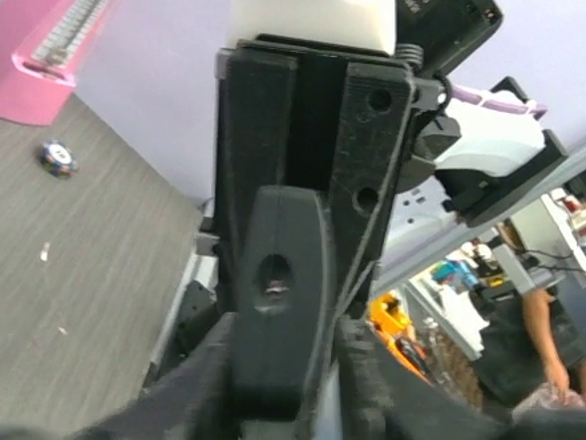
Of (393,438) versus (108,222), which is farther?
(108,222)

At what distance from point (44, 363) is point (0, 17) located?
0.377 m

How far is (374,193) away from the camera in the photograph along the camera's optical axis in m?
0.192

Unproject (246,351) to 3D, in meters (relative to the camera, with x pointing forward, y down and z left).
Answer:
(0.090, 0.021, 0.007)

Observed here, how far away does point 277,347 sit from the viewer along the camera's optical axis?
0.089 metres

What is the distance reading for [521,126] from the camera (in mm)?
478

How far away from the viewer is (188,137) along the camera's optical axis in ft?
2.828

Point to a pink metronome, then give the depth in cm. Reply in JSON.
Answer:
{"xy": [33, 37], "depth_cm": 61.7}

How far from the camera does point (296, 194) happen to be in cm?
9.9

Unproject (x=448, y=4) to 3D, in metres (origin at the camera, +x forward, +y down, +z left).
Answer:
(0.248, -0.092, -0.067)

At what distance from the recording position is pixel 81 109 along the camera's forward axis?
31.03 inches

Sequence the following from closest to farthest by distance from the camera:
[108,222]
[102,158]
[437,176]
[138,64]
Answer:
[437,176], [108,222], [102,158], [138,64]

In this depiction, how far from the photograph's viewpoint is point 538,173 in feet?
1.669

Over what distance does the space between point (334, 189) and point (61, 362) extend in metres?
0.424

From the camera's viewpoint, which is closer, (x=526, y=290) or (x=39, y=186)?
(x=39, y=186)

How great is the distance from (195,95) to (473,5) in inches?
24.72

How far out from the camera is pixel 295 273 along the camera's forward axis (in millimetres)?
94
